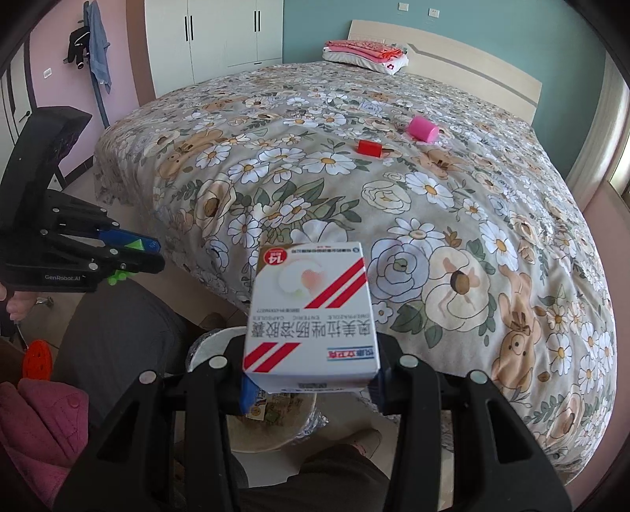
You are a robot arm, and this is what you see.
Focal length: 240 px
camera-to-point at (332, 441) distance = 0.530 m.
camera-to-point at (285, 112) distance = 0.514 m.
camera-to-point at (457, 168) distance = 0.381 m.
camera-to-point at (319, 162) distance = 0.327 m.
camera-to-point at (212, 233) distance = 0.314 m.
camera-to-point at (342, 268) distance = 0.092 m.
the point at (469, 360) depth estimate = 0.183 m.
